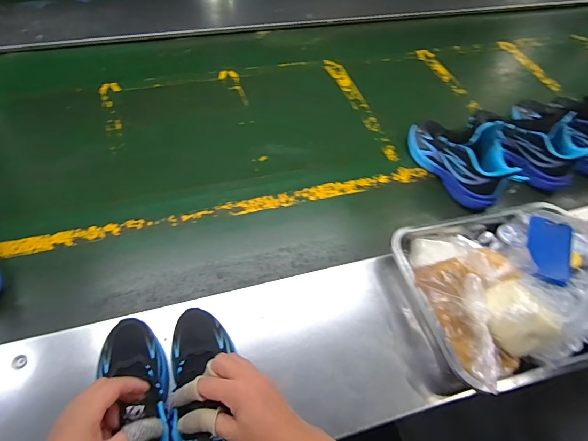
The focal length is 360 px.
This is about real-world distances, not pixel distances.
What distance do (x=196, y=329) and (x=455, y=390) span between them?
39.7 centimetres

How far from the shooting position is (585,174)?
0.901 m

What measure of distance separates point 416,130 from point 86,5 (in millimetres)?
1011

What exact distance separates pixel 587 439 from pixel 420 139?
65.2 centimetres

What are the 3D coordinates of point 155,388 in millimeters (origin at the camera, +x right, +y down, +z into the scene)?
(-164, 198, 409)

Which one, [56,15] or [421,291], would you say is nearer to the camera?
[421,291]

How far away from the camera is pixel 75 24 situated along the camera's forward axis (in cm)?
93.7

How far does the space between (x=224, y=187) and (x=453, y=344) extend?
1.529ft

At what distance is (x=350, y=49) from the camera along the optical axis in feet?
3.642

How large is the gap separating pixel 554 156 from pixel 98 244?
91.5 cm

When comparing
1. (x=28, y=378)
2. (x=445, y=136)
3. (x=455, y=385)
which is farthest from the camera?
(x=445, y=136)

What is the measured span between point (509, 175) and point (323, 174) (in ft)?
1.124

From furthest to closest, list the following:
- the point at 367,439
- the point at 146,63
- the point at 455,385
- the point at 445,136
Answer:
the point at 367,439
the point at 146,63
the point at 445,136
the point at 455,385

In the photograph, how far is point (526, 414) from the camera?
0.917 m

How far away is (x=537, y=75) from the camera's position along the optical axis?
1.144 meters

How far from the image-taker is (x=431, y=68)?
1093 millimetres

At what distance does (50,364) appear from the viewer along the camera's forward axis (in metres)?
0.475

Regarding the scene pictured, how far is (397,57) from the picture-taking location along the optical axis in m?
1.091

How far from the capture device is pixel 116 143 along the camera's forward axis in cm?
73.4

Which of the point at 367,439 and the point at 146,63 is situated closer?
the point at 146,63

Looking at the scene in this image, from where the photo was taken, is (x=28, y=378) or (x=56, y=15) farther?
(x=56, y=15)

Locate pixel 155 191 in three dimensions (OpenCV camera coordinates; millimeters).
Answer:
(-281, -59, 694)

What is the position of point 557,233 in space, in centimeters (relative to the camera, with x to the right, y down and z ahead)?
(43.0, 2.0, 66.2)
